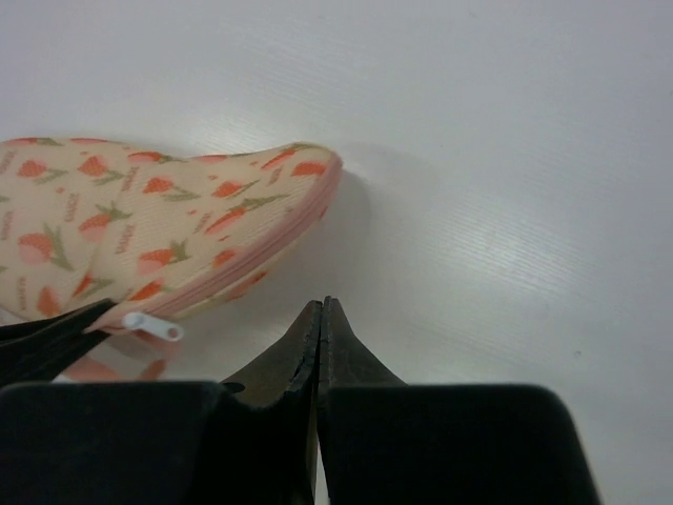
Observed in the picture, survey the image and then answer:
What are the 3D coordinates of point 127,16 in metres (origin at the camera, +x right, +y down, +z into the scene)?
(-0.183, -0.208, 0.357)

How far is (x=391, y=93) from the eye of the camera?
0.32m

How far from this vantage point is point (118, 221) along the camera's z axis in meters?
0.26

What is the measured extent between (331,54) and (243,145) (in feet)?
0.34

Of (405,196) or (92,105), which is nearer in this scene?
(405,196)

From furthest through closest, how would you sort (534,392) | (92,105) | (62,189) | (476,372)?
(92,105), (476,372), (62,189), (534,392)

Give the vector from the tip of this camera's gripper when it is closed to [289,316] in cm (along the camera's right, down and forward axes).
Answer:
(-3.4, 3.0, 18.9)

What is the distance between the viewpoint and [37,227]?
0.27 m

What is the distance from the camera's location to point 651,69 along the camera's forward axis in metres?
0.29

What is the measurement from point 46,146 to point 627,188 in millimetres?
441

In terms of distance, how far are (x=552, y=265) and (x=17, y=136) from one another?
1.545ft

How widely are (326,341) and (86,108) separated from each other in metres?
0.37

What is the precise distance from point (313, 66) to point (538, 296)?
25.0 centimetres

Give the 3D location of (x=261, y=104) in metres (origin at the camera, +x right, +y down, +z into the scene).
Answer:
(-0.063, -0.124, 0.340)

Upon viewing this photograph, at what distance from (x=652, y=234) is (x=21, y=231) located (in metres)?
0.43

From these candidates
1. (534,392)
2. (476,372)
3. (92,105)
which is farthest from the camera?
(92,105)

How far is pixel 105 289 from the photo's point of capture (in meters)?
0.23

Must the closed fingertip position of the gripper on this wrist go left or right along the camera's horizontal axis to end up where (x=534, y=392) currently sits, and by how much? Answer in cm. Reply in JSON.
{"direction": "right", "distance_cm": 2.1}

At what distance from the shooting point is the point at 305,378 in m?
0.08

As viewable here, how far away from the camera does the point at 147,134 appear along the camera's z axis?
356 mm

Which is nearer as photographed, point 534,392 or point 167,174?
point 534,392

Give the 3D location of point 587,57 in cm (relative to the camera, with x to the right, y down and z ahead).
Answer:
(18.2, -14.5, 30.1)

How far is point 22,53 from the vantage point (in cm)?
37.2

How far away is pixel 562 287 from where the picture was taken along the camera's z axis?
0.31 meters

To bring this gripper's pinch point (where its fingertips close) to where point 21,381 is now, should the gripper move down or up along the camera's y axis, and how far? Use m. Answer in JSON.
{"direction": "down", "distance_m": 0.034}

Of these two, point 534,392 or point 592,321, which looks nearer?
point 534,392

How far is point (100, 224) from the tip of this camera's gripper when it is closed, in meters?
0.18
